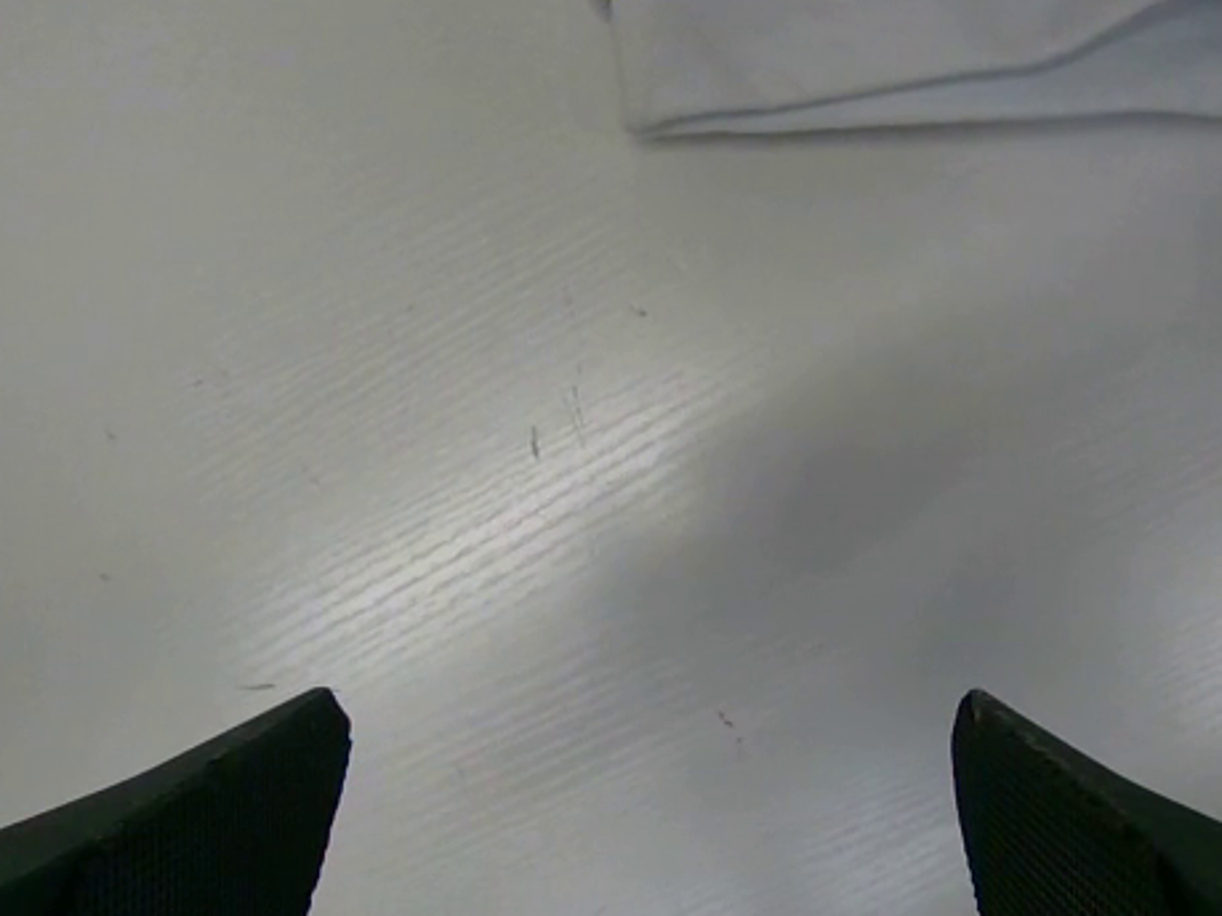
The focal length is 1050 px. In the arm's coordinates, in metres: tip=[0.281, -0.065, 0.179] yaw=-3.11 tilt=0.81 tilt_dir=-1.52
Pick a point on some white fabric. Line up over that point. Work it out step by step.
White fabric: at (741, 33)
Where the gripper would land: (681, 601)
Gap right in the image ≈ 0.016 m
Gap up in the image ≈ 0.164 m
Image right, in the arm's axes = (cos(yaw), sin(yaw)) = (cos(-3.11), sin(-3.11)) = (-1.000, -0.032)
Image up, in the arm's axes = (-sin(yaw), cos(yaw)) = (0.032, -1.000)
Move = gap right × image right + gap up × image up = 0.016 × (-1.000, -0.032) + 0.164 × (0.032, -1.000) = (-0.011, -0.165) m
New position = tip + move = (0.281, -0.065) + (-0.011, -0.165) = (0.270, -0.230) m
Distance to move = √((-0.011)² + (-0.165)²) = 0.165 m
Lined up before moving (within 0.02 m)? 0.165 ≥ 0.02, so no
